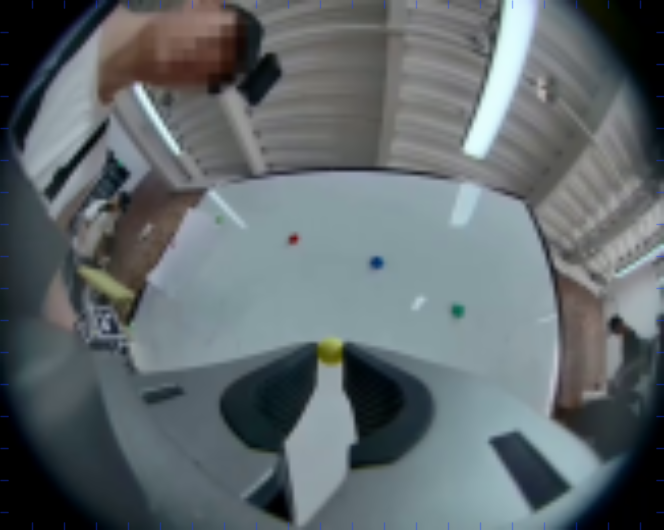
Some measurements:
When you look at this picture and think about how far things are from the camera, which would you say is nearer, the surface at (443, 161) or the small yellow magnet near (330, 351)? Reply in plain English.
Should be the small yellow magnet near (330, 351).
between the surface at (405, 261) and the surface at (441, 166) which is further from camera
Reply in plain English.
The surface at (441, 166) is further away.
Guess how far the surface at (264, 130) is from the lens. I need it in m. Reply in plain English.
Approximately 1.412m.
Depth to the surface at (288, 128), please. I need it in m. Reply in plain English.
Around 1.346m.
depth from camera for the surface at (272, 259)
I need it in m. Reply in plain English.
I'd estimate 0.297m.
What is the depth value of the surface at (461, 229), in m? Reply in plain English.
0.245m, roughly.
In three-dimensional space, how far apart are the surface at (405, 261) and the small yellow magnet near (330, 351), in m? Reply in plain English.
They're about 0.197m apart.
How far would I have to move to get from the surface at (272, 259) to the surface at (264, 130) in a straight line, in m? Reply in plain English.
I get 2.020m.
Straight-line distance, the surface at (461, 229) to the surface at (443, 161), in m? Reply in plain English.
About 1.604m, straight-line.
